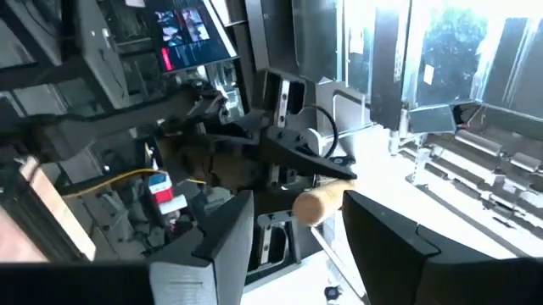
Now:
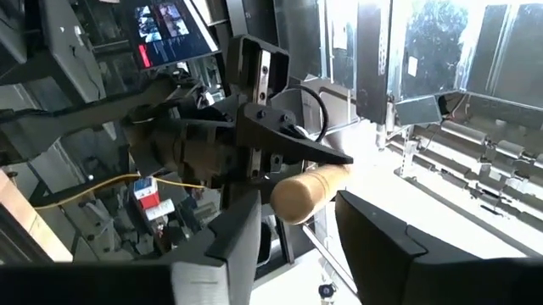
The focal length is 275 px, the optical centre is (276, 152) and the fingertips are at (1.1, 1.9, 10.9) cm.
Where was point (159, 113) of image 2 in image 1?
[186, 127]
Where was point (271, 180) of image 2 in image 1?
[287, 191]
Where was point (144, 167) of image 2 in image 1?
[174, 174]
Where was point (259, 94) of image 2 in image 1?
[279, 117]
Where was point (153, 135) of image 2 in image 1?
[183, 147]
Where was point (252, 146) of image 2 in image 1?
[272, 162]
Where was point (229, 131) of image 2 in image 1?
[253, 149]
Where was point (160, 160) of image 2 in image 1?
[190, 170]
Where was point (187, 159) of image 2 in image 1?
[214, 171]
